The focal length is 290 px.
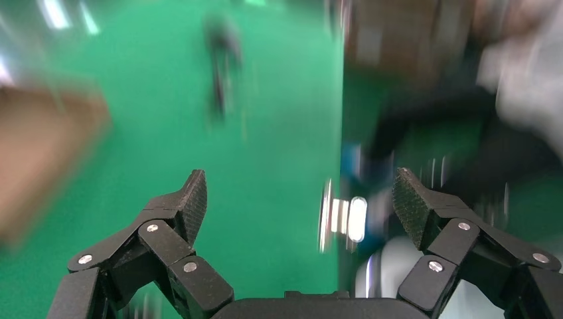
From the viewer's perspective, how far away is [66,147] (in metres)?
0.34

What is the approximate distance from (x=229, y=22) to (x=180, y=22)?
0.243ft

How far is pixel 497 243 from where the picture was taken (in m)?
0.10

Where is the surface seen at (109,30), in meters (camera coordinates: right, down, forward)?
(-0.257, -0.196, 0.425)

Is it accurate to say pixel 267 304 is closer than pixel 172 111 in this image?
Yes

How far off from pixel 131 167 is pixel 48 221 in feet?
0.32

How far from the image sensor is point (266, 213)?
323 mm

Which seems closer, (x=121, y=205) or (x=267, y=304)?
(x=267, y=304)

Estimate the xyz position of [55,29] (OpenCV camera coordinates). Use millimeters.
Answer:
(-334, -197, 422)

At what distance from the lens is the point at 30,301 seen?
27.4 cm

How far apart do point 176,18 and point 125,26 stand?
0.08 metres

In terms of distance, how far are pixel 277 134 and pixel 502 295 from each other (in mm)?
290

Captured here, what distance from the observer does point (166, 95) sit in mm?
381

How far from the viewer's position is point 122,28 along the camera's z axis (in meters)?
0.43

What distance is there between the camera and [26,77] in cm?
38.4

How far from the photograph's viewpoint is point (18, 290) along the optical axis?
27.9 centimetres

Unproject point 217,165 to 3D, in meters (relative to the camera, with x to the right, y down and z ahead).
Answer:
(-0.077, 0.003, 0.344)

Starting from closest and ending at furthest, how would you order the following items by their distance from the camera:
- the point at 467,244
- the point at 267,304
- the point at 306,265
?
the point at 267,304 → the point at 467,244 → the point at 306,265

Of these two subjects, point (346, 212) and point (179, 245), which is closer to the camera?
point (179, 245)

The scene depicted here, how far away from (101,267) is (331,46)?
1.389 ft

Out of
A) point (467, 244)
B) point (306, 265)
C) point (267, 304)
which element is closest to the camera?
point (267, 304)

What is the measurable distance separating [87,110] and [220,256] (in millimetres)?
252

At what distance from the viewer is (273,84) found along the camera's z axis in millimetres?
398
